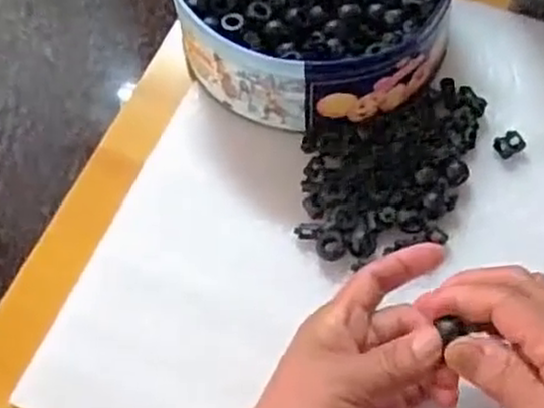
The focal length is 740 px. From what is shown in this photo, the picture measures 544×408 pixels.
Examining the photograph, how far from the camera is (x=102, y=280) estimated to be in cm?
44.9

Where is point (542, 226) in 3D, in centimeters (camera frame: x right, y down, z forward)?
(17.0, 1.4, 45.5)

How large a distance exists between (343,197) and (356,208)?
0.44 inches

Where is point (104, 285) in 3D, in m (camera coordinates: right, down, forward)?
(-0.099, 0.048, 0.449)

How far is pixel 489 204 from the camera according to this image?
46.0 centimetres

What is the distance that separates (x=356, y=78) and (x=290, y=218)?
95 millimetres

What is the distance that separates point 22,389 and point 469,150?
0.993ft

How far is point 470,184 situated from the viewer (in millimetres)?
463

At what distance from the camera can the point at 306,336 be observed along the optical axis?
38.2cm

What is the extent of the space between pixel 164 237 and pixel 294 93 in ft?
0.388

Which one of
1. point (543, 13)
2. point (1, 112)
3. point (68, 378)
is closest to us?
point (68, 378)

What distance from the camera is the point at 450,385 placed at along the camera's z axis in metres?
0.362

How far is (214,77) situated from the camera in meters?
0.476

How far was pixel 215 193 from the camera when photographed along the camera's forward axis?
463mm

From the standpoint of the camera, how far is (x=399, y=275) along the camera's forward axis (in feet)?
1.332

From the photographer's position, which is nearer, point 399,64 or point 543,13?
point 399,64

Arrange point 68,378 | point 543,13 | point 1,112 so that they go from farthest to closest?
point 1,112 → point 543,13 → point 68,378

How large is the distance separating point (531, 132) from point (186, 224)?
0.233 meters

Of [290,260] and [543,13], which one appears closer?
[290,260]

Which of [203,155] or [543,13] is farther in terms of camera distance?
[543,13]

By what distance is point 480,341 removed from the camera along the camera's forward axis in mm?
338

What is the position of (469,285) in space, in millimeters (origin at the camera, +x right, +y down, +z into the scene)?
(94, 39, 350)

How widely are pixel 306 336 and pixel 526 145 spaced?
20.4cm
